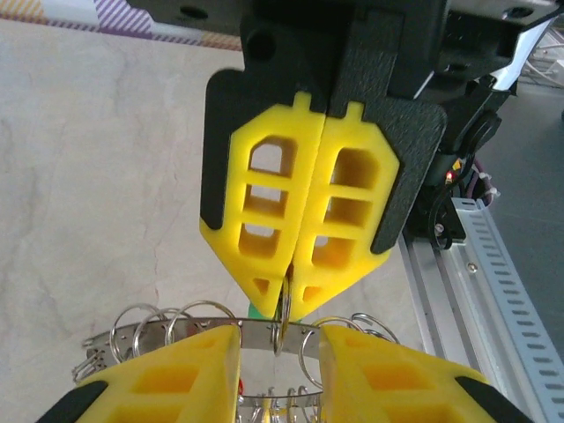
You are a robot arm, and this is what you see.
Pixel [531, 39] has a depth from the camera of 10.9 inches.
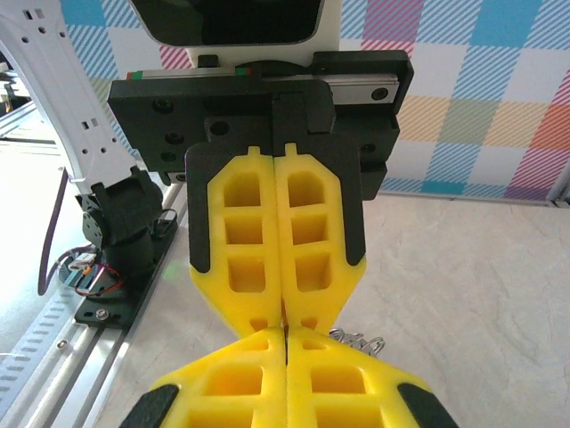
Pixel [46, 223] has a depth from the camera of 22.3 inches.
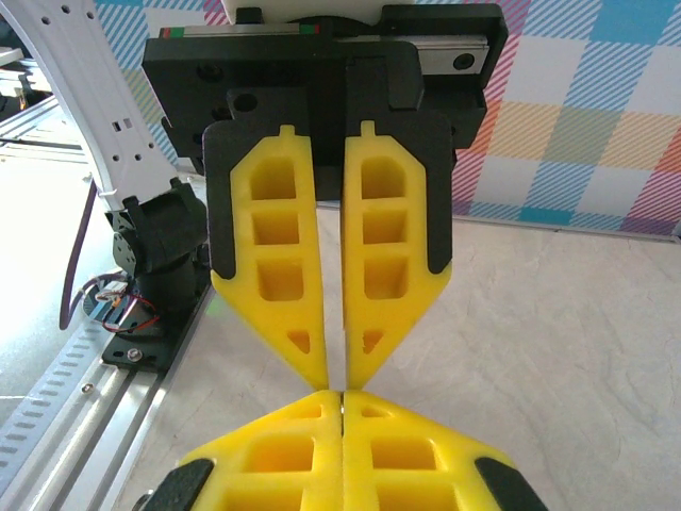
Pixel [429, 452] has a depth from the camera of 2.7 inches.
